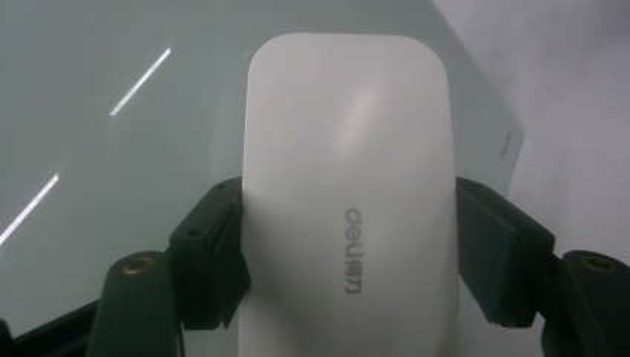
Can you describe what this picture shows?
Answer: A white, rounded object with deli branding is held between two dark gripper fingers above a smooth grey-green surface with bright light reflections.
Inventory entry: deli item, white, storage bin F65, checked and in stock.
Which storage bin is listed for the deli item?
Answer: The deli item is listed in storage bin F65.
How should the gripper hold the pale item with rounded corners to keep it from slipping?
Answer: Firmly, by its two opposite sides
What's the camera depth reading for the surface at (580, 207), in cm? No need to be exact. Answer in JSON.
Answer: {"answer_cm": 18}
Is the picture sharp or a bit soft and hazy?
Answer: A bit soft and hazy
Give me the depth of the surface at (465, 149). Measure in cm. No need to be exact. Answer in JSON.
Answer: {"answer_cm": 18}
How far away does the point at pixel (349, 201) sit from the point where this was shot, in cm? No need to be exact. Answer in JSON.
Answer: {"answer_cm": 8}
